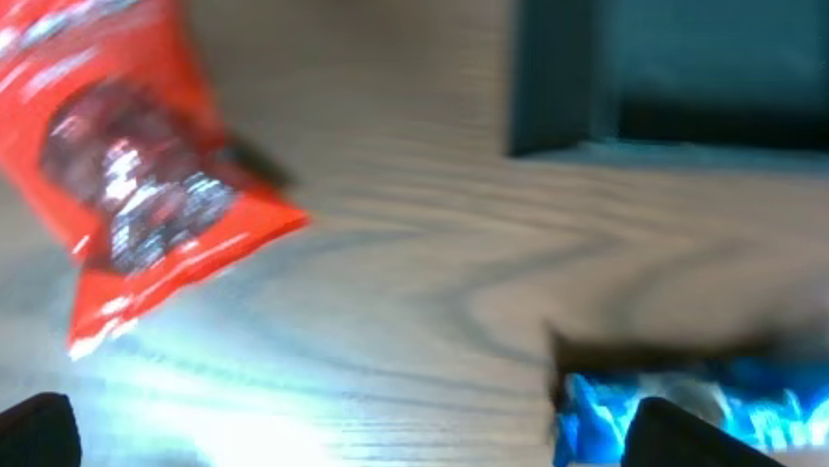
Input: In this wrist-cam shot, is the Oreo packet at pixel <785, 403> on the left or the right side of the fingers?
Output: Right
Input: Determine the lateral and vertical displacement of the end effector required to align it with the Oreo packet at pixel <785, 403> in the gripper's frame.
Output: 221 millimeters right, 141 millimeters down
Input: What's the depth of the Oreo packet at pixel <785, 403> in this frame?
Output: 296 millimeters
